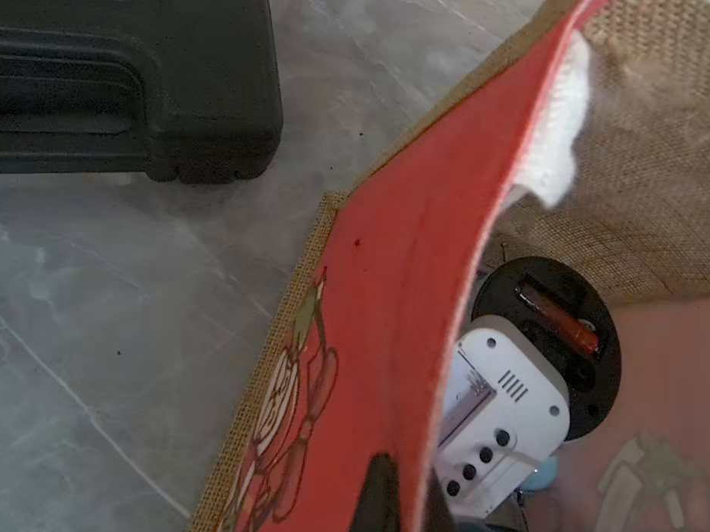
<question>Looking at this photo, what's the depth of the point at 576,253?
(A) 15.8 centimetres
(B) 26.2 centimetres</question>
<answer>B</answer>
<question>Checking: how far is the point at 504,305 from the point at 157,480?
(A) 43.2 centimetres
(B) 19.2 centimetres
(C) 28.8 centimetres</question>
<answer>B</answer>
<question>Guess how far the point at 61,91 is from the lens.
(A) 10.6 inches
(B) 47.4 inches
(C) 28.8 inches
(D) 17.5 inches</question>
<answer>A</answer>
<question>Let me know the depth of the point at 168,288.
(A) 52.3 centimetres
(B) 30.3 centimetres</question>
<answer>B</answer>
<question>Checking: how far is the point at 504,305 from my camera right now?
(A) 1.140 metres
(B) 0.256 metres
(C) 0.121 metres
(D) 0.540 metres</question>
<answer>B</answer>
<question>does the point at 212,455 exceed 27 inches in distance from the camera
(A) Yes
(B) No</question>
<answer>B</answer>
